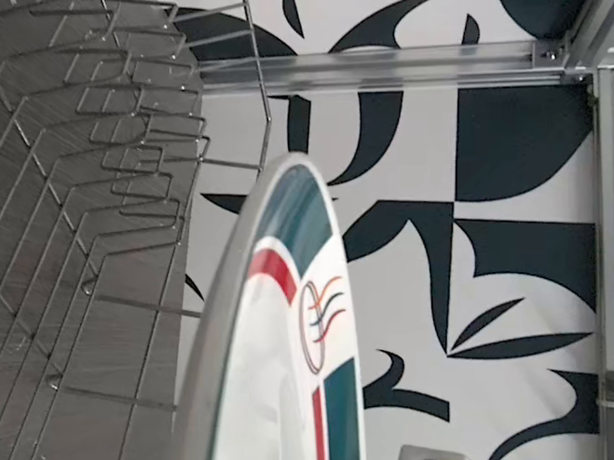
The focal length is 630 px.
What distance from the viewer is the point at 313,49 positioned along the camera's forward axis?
0.79 m

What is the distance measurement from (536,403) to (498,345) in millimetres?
64

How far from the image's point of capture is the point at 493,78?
30.86 inches

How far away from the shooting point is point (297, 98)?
821 millimetres

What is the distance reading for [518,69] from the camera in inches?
30.30

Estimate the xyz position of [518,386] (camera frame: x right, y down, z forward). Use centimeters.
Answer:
(20.8, 15.4, 73.3)

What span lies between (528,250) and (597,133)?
13.3 centimetres

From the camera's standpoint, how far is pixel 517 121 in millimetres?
782

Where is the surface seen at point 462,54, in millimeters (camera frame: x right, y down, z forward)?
(165, -188, 778)

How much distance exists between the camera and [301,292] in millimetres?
194

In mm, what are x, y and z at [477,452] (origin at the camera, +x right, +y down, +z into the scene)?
(167, 218, 725)

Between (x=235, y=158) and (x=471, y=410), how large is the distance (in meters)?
0.38

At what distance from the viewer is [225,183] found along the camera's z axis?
0.81m

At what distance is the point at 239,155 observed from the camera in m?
0.82

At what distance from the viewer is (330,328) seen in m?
0.22
